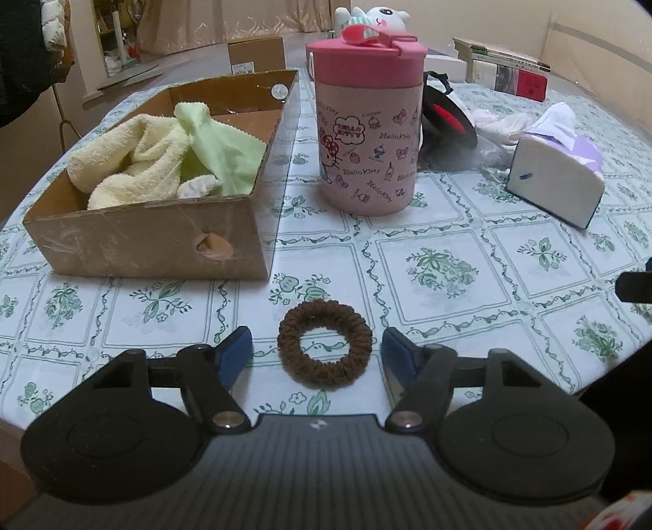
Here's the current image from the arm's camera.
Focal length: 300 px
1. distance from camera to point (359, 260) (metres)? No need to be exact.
approx. 0.21 metres
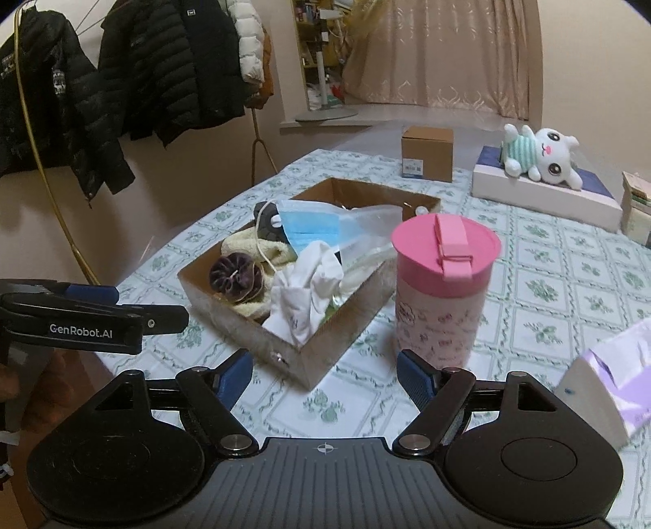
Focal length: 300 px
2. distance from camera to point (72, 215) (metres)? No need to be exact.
approx. 0.94 metres
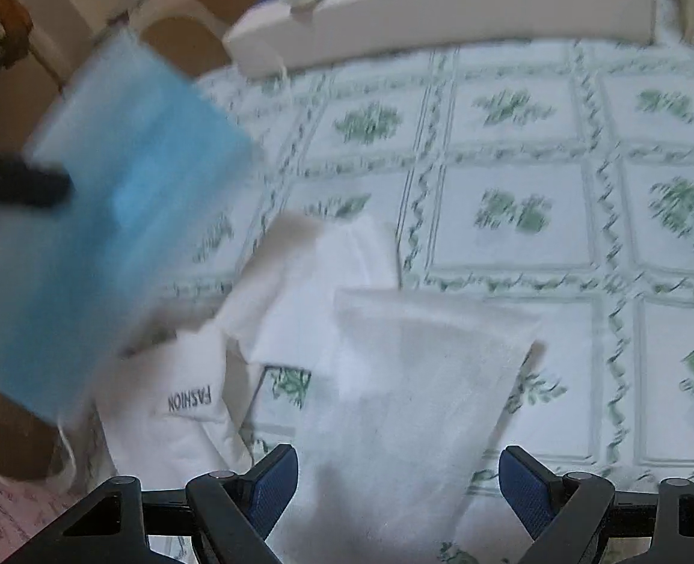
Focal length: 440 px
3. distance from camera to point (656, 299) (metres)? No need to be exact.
approx. 0.16 metres
